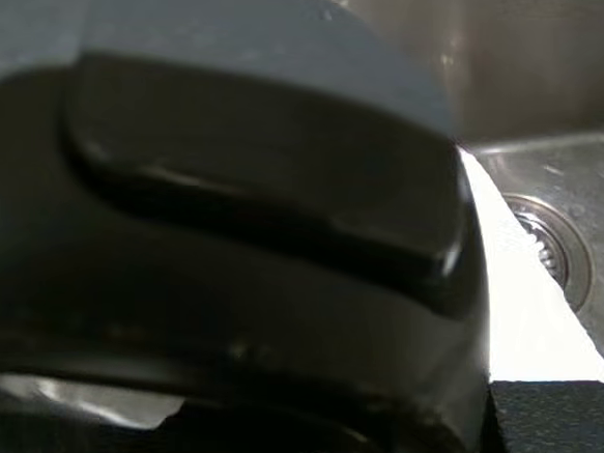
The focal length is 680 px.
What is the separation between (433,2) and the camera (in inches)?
17.28

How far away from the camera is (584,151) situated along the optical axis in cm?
60.1

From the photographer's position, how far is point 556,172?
1.940ft

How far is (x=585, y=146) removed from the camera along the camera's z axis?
1.976ft

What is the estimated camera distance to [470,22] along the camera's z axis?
18.15 inches

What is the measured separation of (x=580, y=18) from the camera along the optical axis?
1.547 feet

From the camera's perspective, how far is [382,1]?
1.417 feet

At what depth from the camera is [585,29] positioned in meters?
0.480

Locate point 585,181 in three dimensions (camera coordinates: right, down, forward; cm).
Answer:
(24.6, -3.9, 58.6)

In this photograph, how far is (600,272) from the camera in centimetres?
54.6
